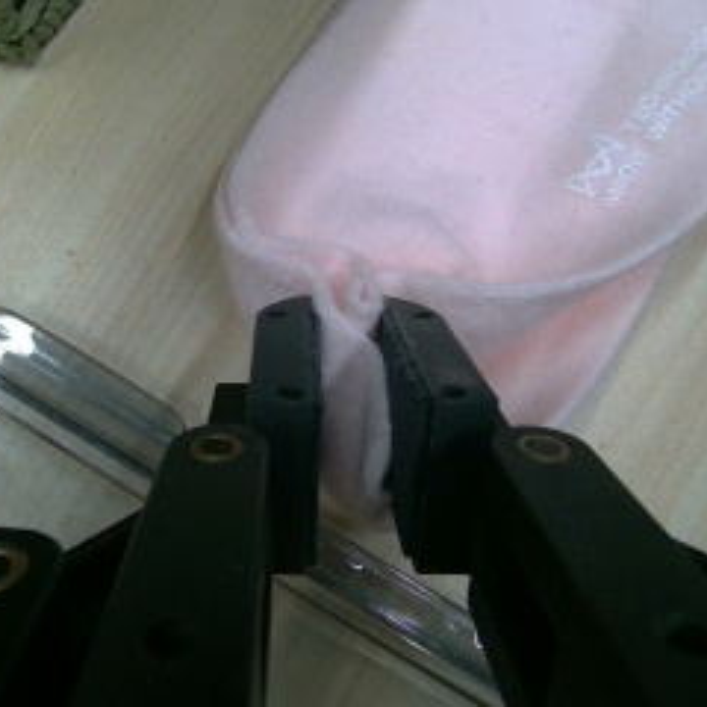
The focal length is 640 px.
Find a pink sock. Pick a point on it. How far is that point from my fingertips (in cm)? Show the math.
Where the fingertips would meet: at (357, 365), depth ≈ 11.2 cm
Pink sock: at (502, 163), depth ≈ 11.3 cm
Ahead = object depth − fingertip depth = 11.3 − 11.2 = 0.1 cm
Right of the fingertips ≈ 2.6 cm
Down from the fingertips ≈ -3.6 cm
Straight-line distance = √(ahead² + right² + down²) = √(0.1² + 2.6² + (-3.6)²) = 4.4 cm
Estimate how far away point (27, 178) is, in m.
0.12
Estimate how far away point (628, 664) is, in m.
0.04
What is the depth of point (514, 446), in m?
0.07
